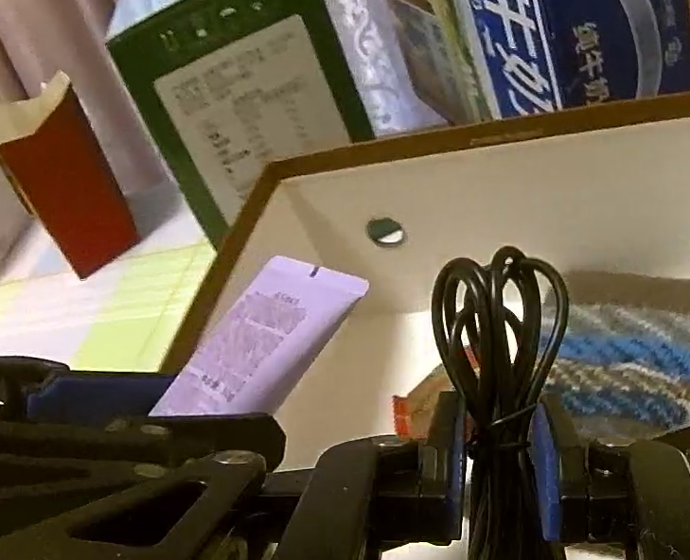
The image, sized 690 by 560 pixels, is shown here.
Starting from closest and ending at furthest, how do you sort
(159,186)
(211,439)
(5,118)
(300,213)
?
(211,439)
(300,213)
(5,118)
(159,186)

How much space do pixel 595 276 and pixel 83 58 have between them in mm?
1445

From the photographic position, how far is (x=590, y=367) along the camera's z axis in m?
0.300

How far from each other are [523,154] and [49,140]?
15.23 inches

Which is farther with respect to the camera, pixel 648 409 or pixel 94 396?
pixel 648 409

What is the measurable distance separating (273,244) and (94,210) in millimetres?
286

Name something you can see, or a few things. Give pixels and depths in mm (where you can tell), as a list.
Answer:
- box [529,164]: 313 mm
- tube [264,334]: 203 mm
- bundled black cable [496,324]

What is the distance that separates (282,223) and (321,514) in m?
0.285

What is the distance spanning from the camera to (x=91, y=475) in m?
0.124

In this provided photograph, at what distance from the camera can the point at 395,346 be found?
390 millimetres

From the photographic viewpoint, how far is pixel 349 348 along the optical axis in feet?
1.310

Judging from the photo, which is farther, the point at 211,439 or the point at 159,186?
the point at 159,186

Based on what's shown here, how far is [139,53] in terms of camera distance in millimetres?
370

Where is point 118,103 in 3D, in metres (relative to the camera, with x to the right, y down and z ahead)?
(-0.532, -0.390, 1.542)

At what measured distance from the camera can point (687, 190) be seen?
0.977 feet

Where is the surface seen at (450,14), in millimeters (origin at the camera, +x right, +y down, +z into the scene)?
(63, -170, 429)

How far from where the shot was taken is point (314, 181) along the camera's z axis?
1.156 ft

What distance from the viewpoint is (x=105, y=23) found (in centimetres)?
140.4
